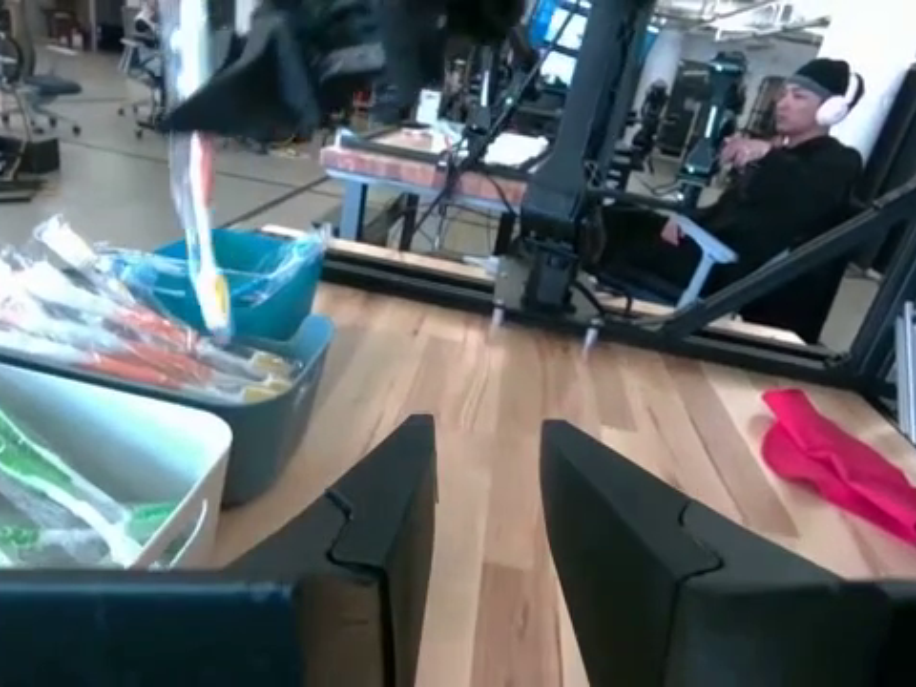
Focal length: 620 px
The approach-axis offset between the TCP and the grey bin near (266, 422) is 20.7 cm.
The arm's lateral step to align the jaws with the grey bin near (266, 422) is 10.2 cm left.
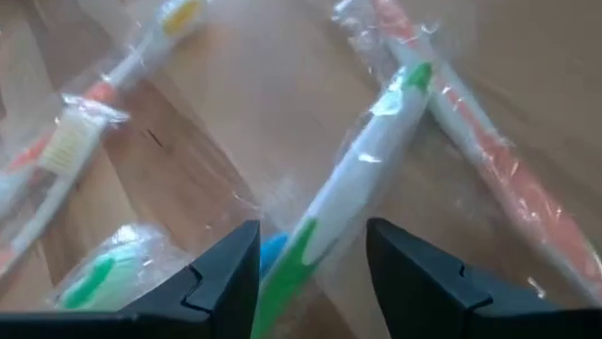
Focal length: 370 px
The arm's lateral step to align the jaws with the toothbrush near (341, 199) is 0.6 cm right.
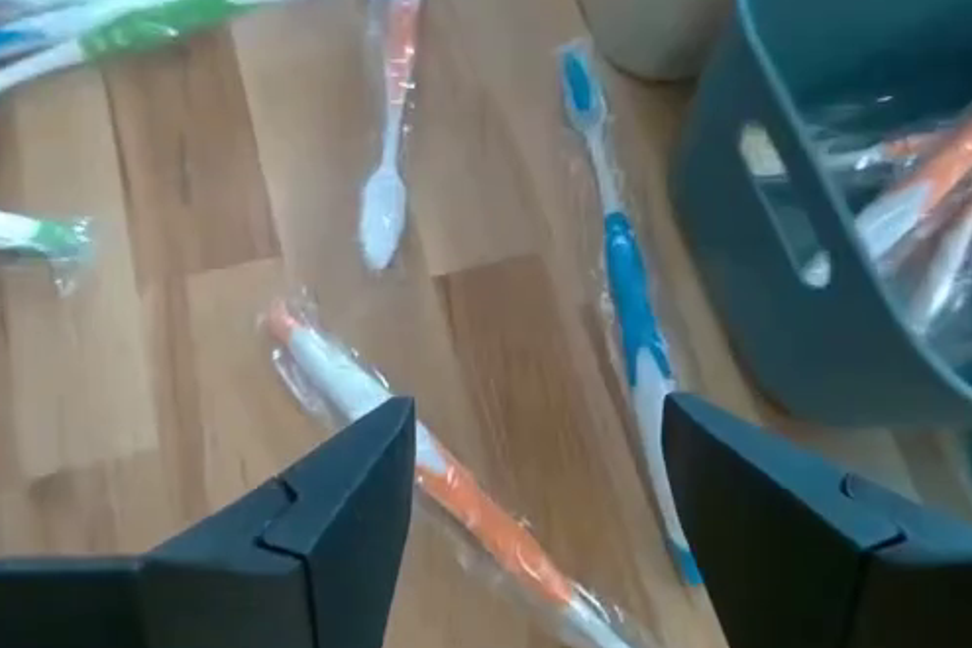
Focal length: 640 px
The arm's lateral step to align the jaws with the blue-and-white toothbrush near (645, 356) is 3.7 cm right.
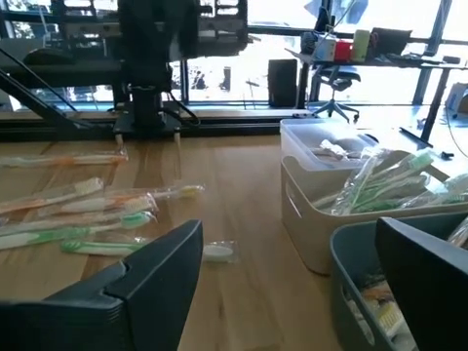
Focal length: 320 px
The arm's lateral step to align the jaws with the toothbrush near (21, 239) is 27.4 cm left.
